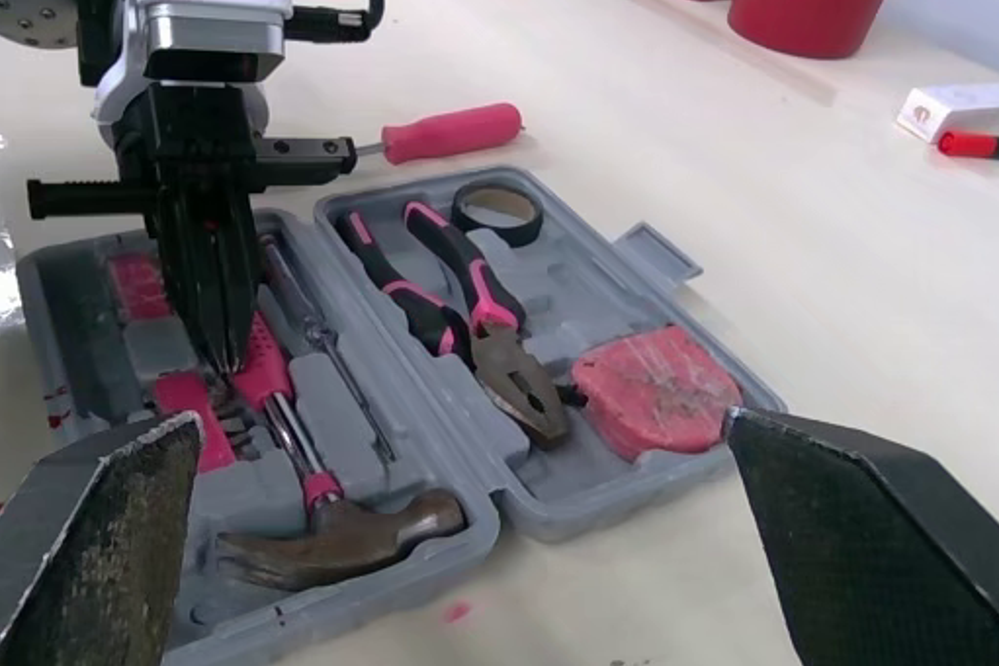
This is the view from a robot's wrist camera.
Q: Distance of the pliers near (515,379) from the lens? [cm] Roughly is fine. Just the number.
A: 28
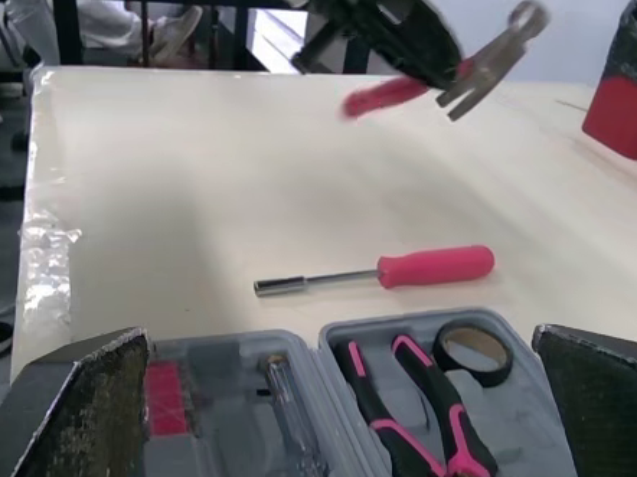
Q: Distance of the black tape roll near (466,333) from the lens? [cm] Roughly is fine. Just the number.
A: 32
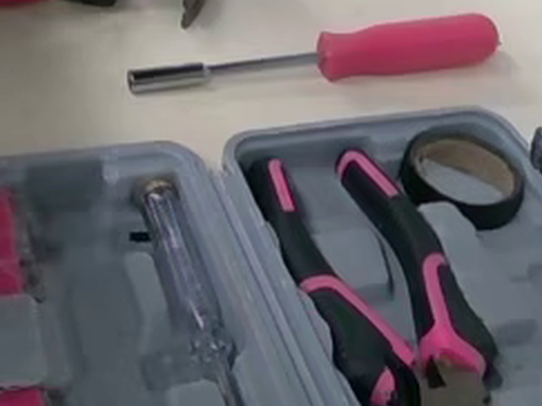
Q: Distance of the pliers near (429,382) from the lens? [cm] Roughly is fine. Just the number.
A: 24
